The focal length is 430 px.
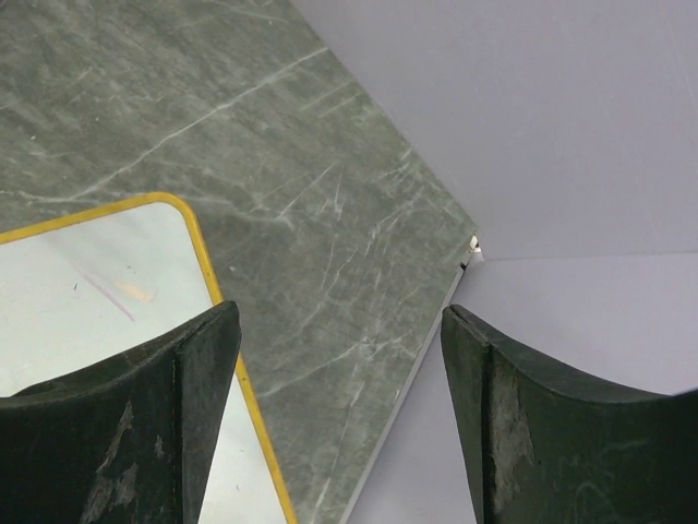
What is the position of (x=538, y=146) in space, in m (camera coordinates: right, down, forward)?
(0.193, -0.120, 0.456)

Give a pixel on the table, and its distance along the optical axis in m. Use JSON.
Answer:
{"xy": [328, 186], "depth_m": 0.484}

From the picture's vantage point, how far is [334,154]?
0.491 meters

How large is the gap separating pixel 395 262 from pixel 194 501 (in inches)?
17.58

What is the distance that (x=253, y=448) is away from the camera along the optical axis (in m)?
0.279

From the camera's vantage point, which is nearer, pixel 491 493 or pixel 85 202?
pixel 491 493

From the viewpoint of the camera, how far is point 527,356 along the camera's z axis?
0.096 meters

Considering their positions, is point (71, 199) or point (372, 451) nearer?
point (71, 199)

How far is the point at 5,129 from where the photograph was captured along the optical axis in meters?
0.317

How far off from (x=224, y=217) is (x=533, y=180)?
0.348 metres

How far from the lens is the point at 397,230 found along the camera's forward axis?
544mm

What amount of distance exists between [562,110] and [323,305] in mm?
310

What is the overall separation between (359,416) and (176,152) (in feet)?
1.130

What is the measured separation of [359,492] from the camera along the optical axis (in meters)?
0.515

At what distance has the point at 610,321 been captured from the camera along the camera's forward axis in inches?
18.16

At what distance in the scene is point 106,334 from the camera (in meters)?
0.261

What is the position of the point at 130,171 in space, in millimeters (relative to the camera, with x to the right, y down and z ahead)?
(-195, -75, 365)
